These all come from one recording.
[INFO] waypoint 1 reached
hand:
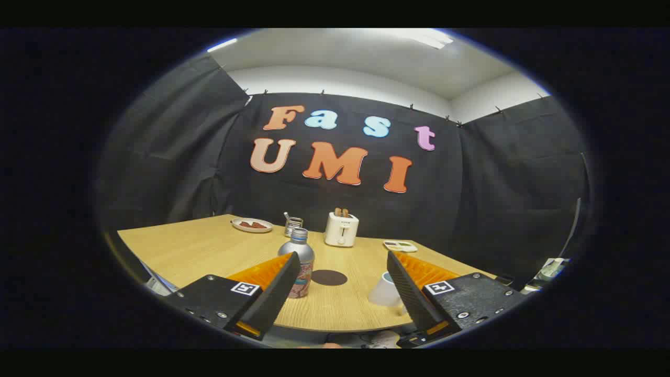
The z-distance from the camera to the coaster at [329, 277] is 15.3 in.
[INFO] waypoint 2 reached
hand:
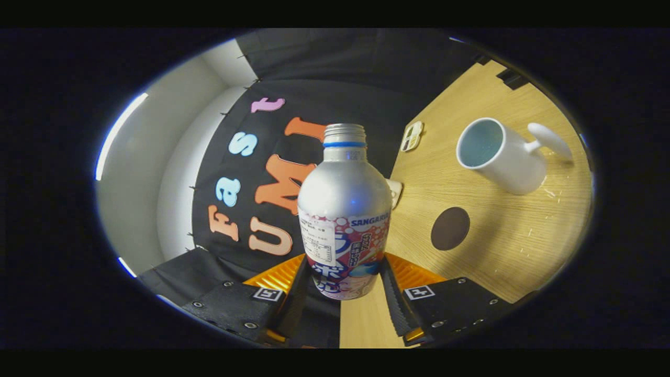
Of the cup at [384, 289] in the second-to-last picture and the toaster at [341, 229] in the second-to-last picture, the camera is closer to the cup.
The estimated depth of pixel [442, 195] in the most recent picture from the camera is 10.3 in.
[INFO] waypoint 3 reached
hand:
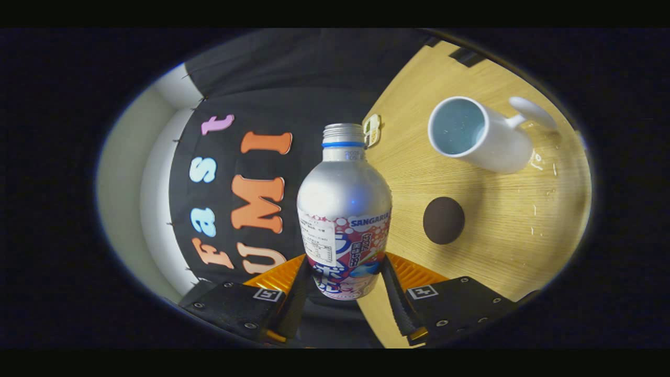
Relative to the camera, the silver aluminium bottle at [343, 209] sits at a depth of 3.5 in.
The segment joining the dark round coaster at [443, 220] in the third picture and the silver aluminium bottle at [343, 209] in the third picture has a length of 7.2 in.
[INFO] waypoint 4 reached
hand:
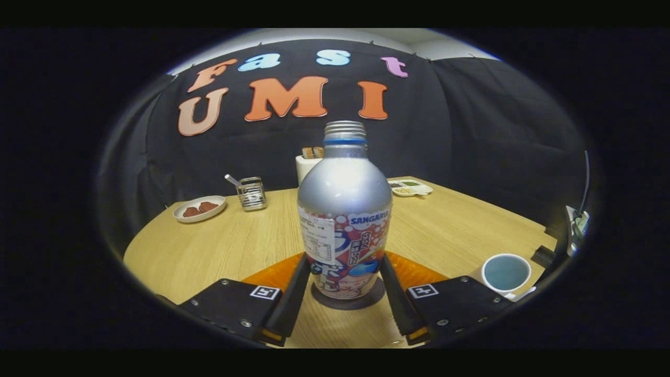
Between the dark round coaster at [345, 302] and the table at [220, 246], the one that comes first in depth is the dark round coaster.
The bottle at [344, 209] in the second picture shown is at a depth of 3.6 in.
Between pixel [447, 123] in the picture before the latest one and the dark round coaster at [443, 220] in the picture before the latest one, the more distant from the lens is the dark round coaster at [443, 220] in the picture before the latest one.
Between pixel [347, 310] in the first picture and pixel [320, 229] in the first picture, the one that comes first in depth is pixel [347, 310] in the first picture.
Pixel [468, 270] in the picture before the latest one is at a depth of 5.5 in.
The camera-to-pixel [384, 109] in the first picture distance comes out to 39.5 in.
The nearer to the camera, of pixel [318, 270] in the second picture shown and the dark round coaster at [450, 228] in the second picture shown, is pixel [318, 270] in the second picture shown.
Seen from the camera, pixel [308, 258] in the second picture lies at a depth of 4.8 in.
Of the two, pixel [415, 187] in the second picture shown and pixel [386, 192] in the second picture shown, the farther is pixel [415, 187] in the second picture shown.
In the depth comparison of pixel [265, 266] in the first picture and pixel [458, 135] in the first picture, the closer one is pixel [265, 266] in the first picture.
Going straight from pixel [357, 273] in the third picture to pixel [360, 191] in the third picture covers 2.7 in.
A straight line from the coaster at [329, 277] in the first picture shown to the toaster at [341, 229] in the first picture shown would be 12.0 in long.
